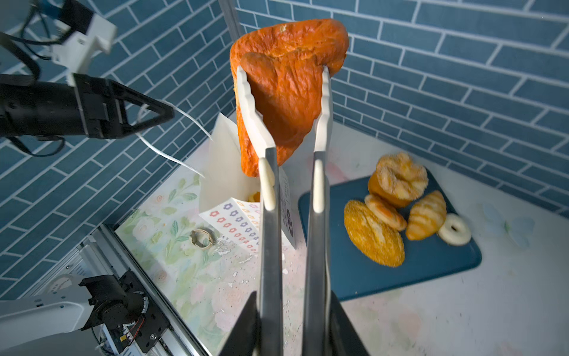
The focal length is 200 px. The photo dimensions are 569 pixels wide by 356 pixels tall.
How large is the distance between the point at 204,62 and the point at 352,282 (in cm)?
79.1

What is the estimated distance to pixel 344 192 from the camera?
58.2 cm

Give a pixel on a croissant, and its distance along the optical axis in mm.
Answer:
[426,216], 462 mm

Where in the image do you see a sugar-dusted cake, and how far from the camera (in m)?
(399, 179), 0.504 m

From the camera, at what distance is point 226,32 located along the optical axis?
0.714 metres

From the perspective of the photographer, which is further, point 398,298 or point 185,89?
point 185,89

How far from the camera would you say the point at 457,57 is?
0.406m

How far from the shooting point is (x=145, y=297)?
50.9 cm

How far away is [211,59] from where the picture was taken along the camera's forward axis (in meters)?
0.712

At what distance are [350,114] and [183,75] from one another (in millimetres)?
571

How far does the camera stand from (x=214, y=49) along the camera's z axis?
704 millimetres

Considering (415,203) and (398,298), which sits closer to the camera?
(398,298)

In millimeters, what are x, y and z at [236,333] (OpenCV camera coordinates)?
(-16, 42, 61)

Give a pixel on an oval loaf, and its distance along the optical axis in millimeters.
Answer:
(374, 237), 454 millimeters

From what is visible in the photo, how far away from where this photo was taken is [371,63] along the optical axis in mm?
523

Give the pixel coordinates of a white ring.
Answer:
[455,229]

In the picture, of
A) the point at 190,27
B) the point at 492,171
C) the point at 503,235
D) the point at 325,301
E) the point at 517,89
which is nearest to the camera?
the point at 325,301

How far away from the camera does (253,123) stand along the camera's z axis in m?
0.123

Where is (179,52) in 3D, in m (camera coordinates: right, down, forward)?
(-0.342, -0.390, 0.620)

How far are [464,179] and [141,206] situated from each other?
3.248ft

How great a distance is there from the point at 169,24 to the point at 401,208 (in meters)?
0.803

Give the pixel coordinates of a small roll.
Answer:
(384,212)
